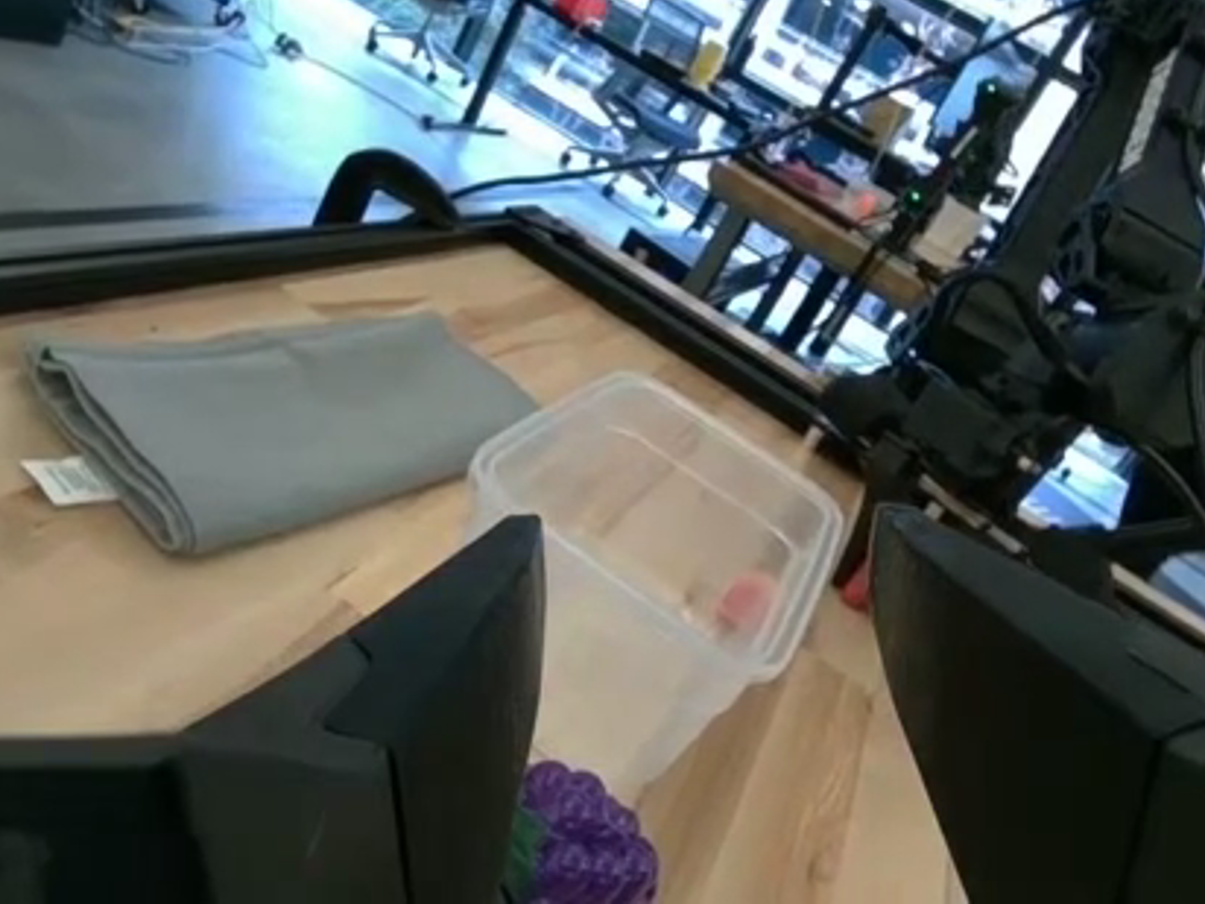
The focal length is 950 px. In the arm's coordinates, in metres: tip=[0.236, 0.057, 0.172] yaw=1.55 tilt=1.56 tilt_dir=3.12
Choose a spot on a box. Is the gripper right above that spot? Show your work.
Box: pixel (650, 539)
Going straight down, the gripper lands: below the picture
Error right in the picture: about 0.091 m
Error up in the picture: about 0.316 m
Picture right, in the arm's axes = (cos(yaw), sin(yaw)) = (cos(1.55), sin(1.55)) = (0.021, 1.000)
Picture up, in the arm's axes = (-sin(yaw), cos(yaw)) = (-1.000, 0.021)
Move = error right * picture right + error up * picture up = 0.091 * (0.021, 1.000) + 0.316 * (-1.000, 0.021) = (-0.314, 0.098) m
Target = tip + move = (0.236, 0.057) + (-0.314, 0.098) = (-0.078, 0.155) m
Length of the move = sqrt((-0.314)^2 + 0.098^2) = 0.329 m
Lined up (within 0.02 m)? 0.329 >= 0.02, so no
